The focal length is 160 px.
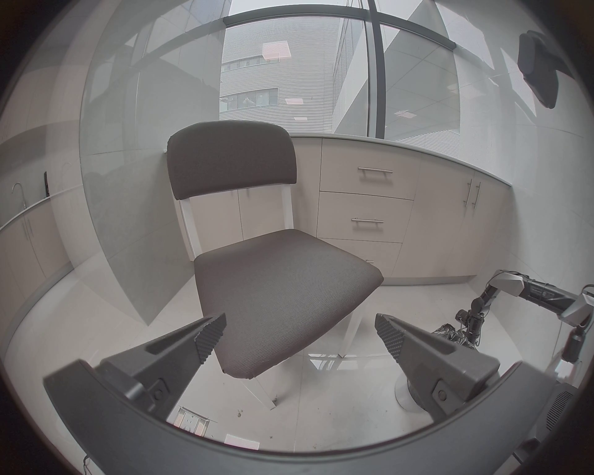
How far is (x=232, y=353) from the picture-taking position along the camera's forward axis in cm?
17.7

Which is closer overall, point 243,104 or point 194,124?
point 194,124

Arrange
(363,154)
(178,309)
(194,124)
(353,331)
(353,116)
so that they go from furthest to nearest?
(353,116)
(178,309)
(363,154)
(353,331)
(194,124)

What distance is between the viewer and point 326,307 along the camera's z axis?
260mm

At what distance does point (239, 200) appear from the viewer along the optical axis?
728 millimetres

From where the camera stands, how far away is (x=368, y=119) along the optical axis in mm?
915

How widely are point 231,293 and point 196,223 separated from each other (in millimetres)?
715

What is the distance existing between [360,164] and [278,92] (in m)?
0.907

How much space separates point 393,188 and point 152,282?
1248 millimetres

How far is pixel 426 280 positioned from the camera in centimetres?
88.3

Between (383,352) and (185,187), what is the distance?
922mm

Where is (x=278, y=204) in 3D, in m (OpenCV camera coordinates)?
(-0.086, -0.150, 0.726)

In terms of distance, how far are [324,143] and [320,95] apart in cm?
71.1

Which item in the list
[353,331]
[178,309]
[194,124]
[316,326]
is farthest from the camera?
[178,309]

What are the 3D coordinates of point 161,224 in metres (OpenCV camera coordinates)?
(-0.706, -0.066, 0.672)

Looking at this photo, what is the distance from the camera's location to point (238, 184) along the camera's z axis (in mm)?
430

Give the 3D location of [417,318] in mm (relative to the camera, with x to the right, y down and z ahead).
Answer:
(636, 433, 669)

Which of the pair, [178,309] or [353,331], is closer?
[353,331]

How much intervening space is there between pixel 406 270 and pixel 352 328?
0.577 m

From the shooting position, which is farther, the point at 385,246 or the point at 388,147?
the point at 385,246

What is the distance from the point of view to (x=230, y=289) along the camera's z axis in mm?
293

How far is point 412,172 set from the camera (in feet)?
1.918

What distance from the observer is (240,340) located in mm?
196
